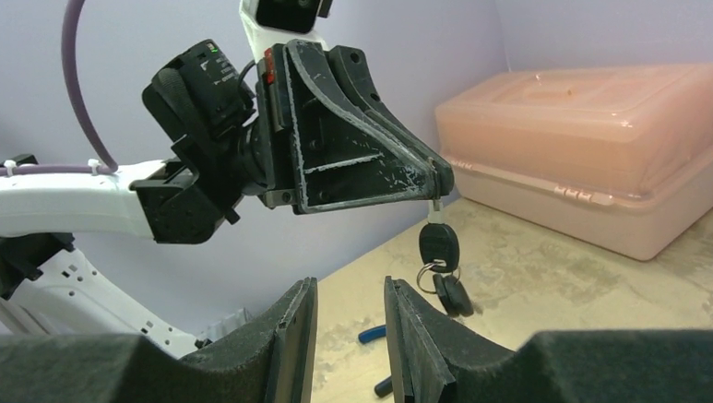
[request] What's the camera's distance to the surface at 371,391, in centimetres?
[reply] Around 53.7 centimetres.
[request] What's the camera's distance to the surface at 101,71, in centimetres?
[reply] Around 61.6 centimetres.
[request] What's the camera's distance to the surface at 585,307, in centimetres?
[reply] Around 52.1 centimetres.
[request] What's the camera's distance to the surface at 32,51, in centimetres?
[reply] Around 57.7 centimetres.
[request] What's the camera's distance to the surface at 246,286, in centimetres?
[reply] Around 80.8 centimetres.
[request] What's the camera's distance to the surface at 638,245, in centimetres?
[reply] Around 52.9 centimetres.
